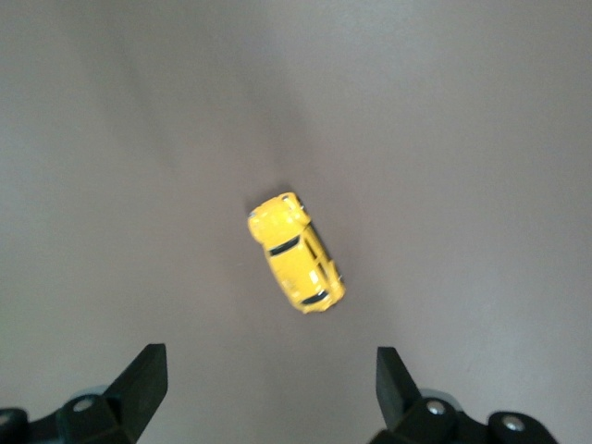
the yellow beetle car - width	4.4 cm
